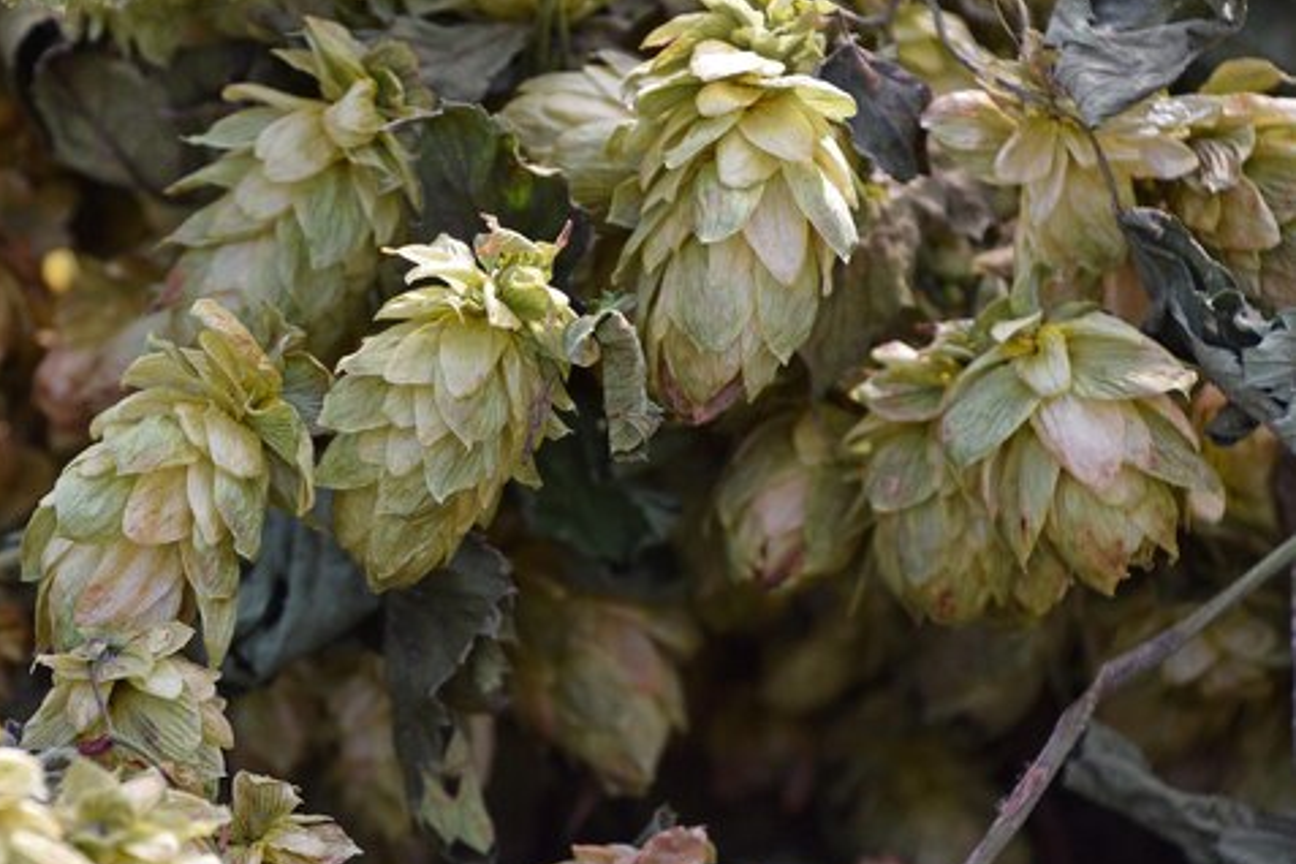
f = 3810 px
* **the serrated leaf at (x=422, y=680) depth estimate:** 47.4 centimeters
* **the serrated leaf at (x=422, y=680) / the green hop cone at (x=737, y=186) distance:** 8.0 centimeters
* **the green hop cone at (x=737, y=186) depth (from camera):** 43.6 centimeters
* **lens-to-point (x=642, y=705) distance:** 51.4 centimeters
* **point (x=936, y=531) camera depth:** 46.4 centimeters
* **viewer distance to point (x=1294, y=150):** 46.3 centimeters
* **viewer distance to point (x=661, y=292):** 44.6 centimeters
* **3D distance between point (x=661, y=292) and point (x=1294, y=150):** 8.2 centimeters
